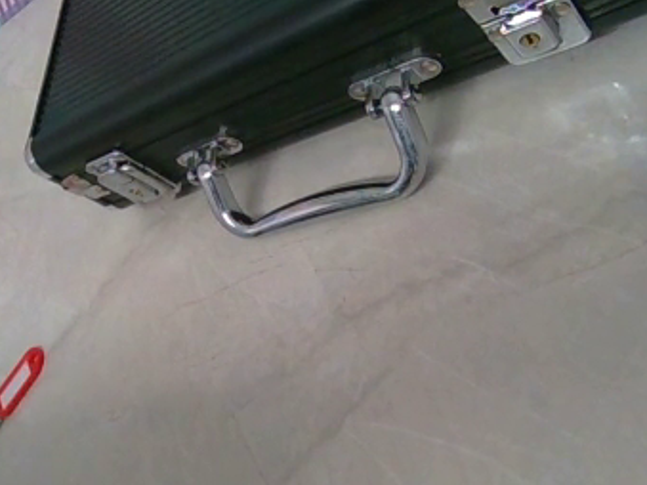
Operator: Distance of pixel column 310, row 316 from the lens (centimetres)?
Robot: ~29.4 cm
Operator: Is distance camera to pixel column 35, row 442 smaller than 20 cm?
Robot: no
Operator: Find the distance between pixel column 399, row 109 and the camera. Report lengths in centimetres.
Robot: ~26.7 cm
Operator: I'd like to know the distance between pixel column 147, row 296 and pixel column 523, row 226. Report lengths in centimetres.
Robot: ~19.5 cm
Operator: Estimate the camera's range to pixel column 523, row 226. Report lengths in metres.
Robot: ~0.250 m
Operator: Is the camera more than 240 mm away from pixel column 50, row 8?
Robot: yes
